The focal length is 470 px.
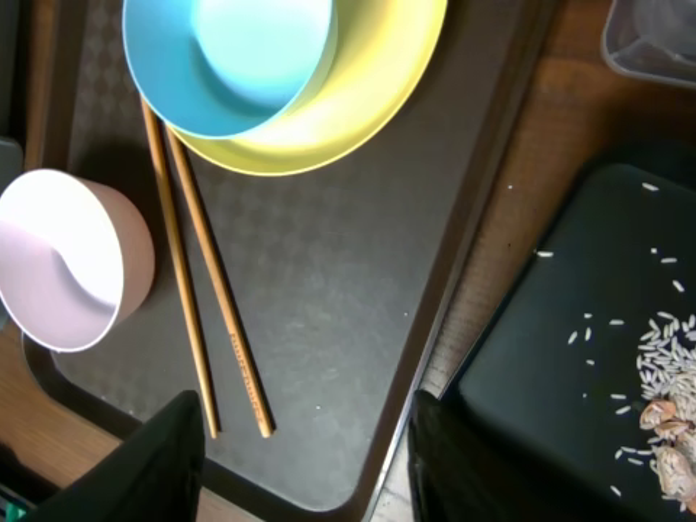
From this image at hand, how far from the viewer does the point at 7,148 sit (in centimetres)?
32.7

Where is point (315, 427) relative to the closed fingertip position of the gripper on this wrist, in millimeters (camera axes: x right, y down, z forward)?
(-12, 73, 209)

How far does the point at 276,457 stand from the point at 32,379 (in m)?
0.22

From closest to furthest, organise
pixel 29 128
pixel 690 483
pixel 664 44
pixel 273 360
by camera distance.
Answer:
pixel 664 44
pixel 690 483
pixel 273 360
pixel 29 128

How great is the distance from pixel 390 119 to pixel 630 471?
0.724ft

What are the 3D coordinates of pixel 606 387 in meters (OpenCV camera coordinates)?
(0.130, 0.064, 0.251)

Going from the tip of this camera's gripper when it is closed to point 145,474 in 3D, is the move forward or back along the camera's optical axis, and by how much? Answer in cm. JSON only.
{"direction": "back", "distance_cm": 2.9}

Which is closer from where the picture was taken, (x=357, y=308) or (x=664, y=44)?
(x=664, y=44)

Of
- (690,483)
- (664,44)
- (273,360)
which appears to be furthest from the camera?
(273,360)

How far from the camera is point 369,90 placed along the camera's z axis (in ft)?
0.83

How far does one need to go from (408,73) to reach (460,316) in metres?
0.13

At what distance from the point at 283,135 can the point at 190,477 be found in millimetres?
220

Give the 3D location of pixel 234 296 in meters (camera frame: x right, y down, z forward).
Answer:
(-0.076, 0.023, 0.306)

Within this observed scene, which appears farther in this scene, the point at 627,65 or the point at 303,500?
the point at 303,500

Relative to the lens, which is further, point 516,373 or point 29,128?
point 29,128

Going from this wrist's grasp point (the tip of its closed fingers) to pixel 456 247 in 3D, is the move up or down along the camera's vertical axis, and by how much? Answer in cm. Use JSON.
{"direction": "up", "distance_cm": 4.2}

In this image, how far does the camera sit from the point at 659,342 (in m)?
0.24

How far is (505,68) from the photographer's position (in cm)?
24.1

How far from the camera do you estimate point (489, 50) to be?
241mm

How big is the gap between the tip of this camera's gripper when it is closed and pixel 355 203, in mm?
191

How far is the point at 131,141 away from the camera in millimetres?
309

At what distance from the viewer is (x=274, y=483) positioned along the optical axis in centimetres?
32.1

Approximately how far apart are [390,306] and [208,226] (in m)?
0.13

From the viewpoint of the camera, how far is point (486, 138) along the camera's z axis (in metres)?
0.25

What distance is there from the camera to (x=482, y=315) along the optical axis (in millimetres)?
263

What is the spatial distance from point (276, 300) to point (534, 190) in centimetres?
16.0

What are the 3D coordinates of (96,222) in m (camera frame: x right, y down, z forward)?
(-0.178, -0.027, 0.317)
